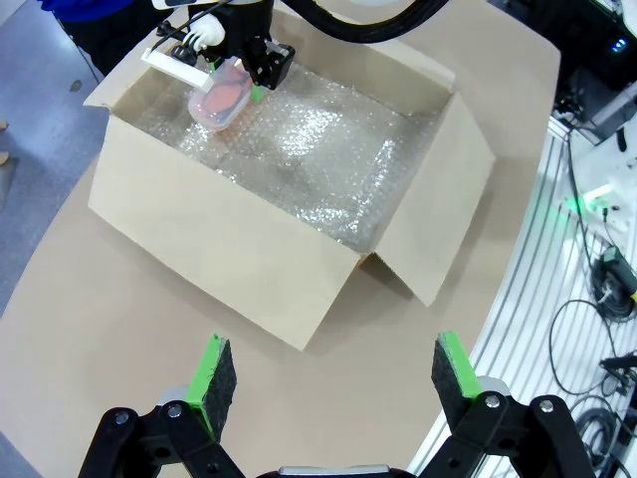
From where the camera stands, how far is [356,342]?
0.421 metres

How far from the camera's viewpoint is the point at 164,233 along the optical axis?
15.35 inches

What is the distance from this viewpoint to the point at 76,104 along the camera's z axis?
152.7 centimetres

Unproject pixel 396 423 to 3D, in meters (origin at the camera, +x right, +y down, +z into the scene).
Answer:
(0.096, 0.219, 0.398)

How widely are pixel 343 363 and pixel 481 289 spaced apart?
0.208 m

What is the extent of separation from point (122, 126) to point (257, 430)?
0.392 metres

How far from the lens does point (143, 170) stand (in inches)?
14.76

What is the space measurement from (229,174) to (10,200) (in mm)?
1721

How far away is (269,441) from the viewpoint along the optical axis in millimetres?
382

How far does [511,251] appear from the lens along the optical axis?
0.466 m

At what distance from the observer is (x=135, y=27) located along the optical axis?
2.148ft

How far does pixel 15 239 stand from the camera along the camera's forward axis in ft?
4.305

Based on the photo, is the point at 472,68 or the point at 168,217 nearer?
the point at 168,217

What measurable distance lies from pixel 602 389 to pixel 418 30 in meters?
0.830

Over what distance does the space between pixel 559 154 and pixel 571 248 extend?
0.231 metres

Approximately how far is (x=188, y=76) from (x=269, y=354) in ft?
1.033

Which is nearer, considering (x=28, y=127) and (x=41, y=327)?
(x=41, y=327)

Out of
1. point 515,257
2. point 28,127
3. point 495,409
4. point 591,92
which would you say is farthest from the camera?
point 591,92

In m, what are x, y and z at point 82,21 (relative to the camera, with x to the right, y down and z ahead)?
(-0.515, -0.486, 0.555)

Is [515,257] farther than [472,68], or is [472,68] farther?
[515,257]

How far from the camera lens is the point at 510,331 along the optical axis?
1.937 feet

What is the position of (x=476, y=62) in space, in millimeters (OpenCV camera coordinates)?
(288, -332, 556)

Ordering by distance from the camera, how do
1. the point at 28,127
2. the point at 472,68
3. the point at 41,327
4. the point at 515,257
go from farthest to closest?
the point at 28,127
the point at 515,257
the point at 472,68
the point at 41,327
